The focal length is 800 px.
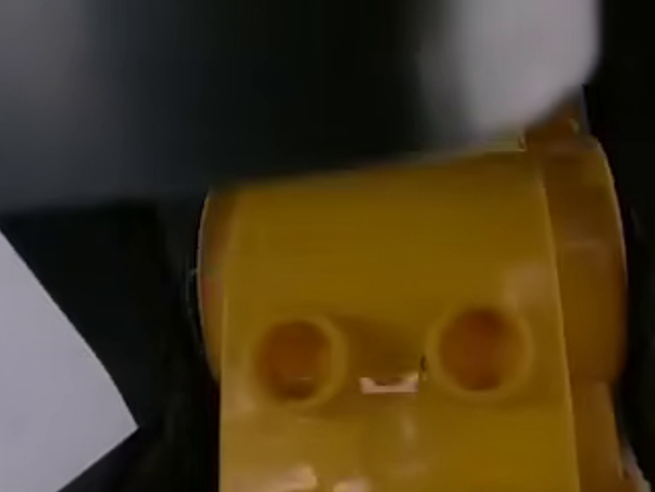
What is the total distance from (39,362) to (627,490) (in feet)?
0.34

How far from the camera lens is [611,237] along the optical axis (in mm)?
80

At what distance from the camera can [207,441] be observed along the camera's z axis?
0.10 meters

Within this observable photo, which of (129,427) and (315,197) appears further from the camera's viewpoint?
(129,427)

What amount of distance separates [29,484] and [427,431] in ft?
0.29

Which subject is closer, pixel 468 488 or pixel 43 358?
pixel 468 488

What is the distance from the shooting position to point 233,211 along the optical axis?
0.270 ft

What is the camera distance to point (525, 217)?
76 mm

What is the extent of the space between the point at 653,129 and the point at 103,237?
59 millimetres

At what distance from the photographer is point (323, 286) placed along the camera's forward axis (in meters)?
0.08

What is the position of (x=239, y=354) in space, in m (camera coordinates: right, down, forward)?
(-0.008, 0.010, 0.079)

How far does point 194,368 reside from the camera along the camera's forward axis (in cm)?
10.0

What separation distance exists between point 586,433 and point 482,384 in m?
0.01

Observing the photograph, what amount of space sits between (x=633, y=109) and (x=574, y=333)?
2.4 cm

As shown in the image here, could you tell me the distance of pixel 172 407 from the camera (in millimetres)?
98

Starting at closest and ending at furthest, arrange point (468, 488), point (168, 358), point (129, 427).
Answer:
point (468, 488), point (168, 358), point (129, 427)

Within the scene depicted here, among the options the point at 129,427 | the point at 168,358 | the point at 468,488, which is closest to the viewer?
the point at 468,488

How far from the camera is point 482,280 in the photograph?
2.96 inches

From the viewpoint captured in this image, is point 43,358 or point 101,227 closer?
point 101,227

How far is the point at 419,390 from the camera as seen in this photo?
0.246 ft

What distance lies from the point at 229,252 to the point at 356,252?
1.3cm

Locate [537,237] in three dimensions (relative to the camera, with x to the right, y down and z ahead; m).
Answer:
(0.020, -0.001, 0.075)

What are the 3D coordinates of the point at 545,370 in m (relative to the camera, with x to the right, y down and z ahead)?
(0.020, 0.011, 0.073)
